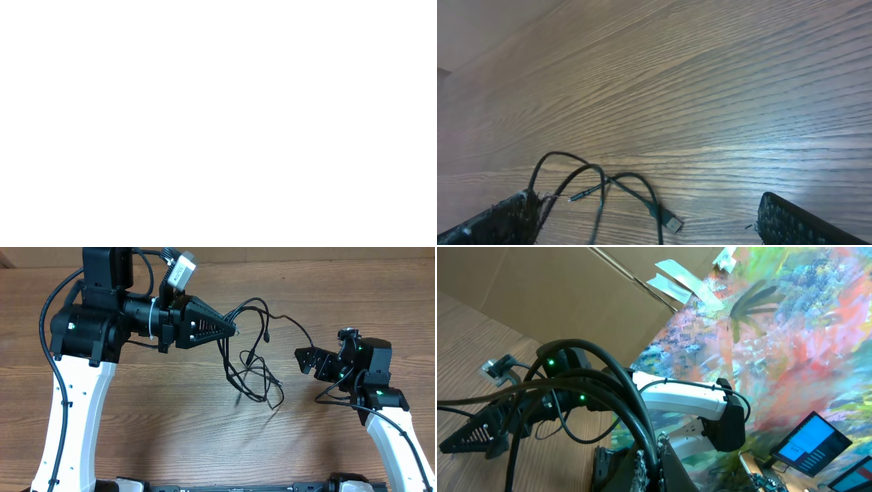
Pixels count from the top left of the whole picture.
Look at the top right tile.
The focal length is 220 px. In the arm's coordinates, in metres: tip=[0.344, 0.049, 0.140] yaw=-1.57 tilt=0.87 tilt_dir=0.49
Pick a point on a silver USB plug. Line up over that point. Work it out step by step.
Silver USB plug: at (672, 223)
Going straight down, the gripper lands at: (726, 196)
Gap right in the picture: about -0.060 m
Gap up in the picture: about -0.028 m
Picture right, in the arm's axes = (cos(yaw), sin(yaw)) = (cos(-1.57), sin(-1.57)) = (0.001, -1.000)
Picture up, in the arm's axes = (-sin(yaw), cos(yaw)) = (1.000, 0.001)
Move = gap right * picture right + gap up * picture up = -0.060 * (0.001, -1.000) + (-0.028) * (1.000, 0.001) = (-0.028, 0.060) m
Target = tip + move = (0.344, 0.049) + (-0.028, 0.060) = (0.316, 0.109) m
Length of the move = sqrt((-0.028)^2 + 0.060^2) = 0.066 m
Lined up to begin with (within 0.02 m)? 0.066 >= 0.02, so no
